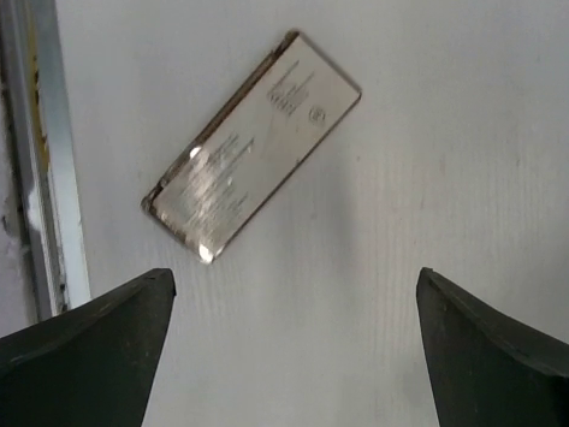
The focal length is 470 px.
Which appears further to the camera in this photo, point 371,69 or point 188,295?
point 188,295

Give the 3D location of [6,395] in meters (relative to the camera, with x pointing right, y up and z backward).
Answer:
(-0.041, -0.027, -0.071)

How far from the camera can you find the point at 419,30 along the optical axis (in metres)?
0.256

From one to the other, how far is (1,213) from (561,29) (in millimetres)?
331

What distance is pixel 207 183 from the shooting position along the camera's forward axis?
26.1 cm

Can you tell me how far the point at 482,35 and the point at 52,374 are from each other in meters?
0.260

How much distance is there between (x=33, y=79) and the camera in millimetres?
281

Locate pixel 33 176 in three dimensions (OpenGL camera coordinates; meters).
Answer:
(-0.148, 0.022, -0.286)

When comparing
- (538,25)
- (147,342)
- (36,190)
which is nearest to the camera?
(147,342)

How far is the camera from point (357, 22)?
25.8cm

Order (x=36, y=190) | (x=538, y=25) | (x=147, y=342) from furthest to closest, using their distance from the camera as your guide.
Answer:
(x=36, y=190)
(x=538, y=25)
(x=147, y=342)

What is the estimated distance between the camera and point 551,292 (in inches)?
10.50

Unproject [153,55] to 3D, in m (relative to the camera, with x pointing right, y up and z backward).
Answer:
(-0.072, 0.087, -0.267)

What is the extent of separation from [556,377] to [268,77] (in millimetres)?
217

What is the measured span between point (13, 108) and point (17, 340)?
0.760 feet

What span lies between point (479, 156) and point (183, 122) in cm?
16.8

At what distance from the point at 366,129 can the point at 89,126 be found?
0.156 metres

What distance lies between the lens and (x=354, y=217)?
10.60 inches

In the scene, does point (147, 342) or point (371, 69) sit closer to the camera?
point (147, 342)

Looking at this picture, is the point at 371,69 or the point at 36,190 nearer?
the point at 371,69

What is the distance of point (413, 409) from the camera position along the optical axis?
11.00 inches

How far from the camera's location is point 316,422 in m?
0.284

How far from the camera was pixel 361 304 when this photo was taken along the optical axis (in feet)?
0.901
